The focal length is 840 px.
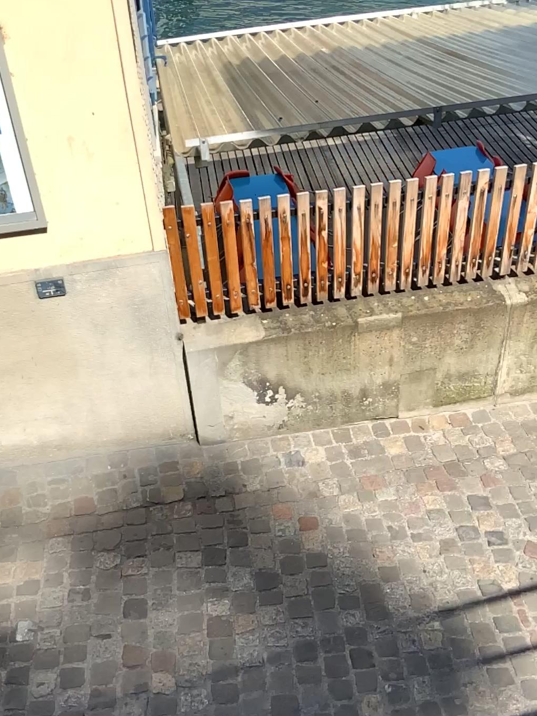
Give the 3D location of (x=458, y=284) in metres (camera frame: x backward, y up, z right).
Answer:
(-3.89, 0.34, 0.88)

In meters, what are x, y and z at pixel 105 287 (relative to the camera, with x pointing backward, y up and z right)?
(-3.49, 0.29, -0.68)

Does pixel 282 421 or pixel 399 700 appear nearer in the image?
pixel 399 700

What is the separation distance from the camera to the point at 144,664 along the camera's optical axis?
10.1 ft

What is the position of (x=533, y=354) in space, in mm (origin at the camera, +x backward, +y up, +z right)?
(-4146, 15, 1318)

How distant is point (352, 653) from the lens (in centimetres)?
311

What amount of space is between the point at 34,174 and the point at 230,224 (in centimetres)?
80

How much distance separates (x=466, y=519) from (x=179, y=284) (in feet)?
5.36

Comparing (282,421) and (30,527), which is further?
(282,421)

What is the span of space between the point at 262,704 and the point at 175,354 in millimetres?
1527

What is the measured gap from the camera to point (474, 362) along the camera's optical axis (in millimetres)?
4093

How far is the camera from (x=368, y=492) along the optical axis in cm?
385

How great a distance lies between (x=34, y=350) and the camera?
11.8 feet

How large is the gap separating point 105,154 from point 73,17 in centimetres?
49

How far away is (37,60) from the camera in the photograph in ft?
9.67

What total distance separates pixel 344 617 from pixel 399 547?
460mm

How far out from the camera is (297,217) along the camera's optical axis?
11.6 feet

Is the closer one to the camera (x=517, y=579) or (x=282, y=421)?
(x=517, y=579)

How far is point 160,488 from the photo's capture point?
12.6 feet

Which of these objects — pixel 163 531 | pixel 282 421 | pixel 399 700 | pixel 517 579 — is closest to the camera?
pixel 399 700

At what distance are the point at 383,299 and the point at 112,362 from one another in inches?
49.4

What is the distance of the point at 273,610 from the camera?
10.8 feet

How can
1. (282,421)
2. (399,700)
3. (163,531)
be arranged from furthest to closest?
(282,421)
(163,531)
(399,700)
